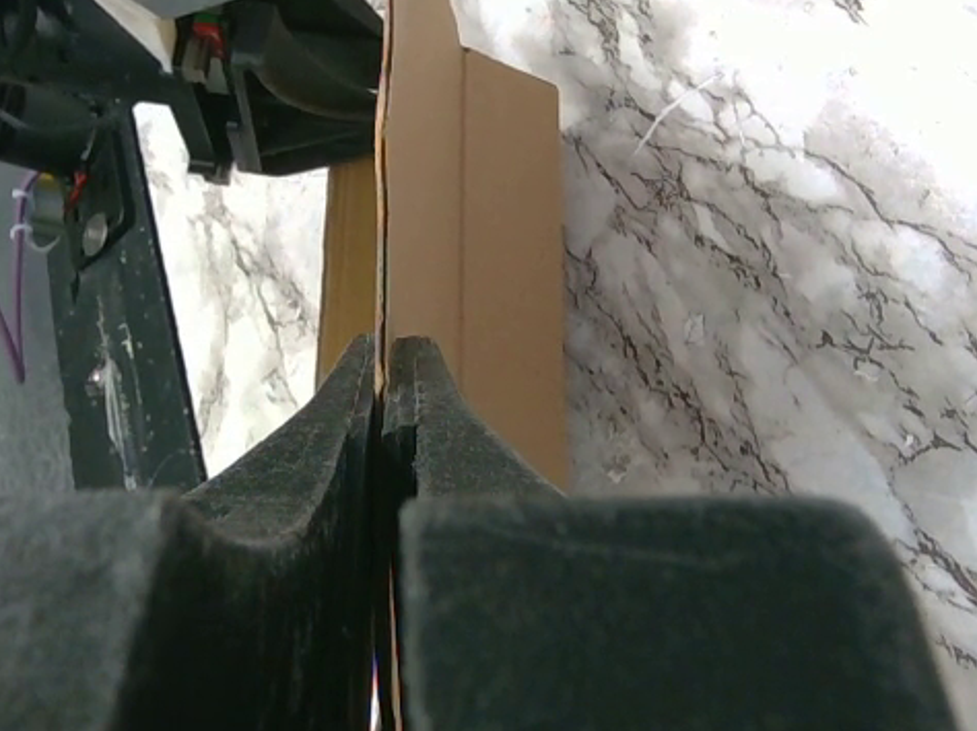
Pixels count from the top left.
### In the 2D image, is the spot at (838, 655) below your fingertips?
yes

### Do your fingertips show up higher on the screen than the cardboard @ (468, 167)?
no

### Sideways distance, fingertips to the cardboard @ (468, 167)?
2.1 cm to the right

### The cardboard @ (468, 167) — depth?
24.9 cm

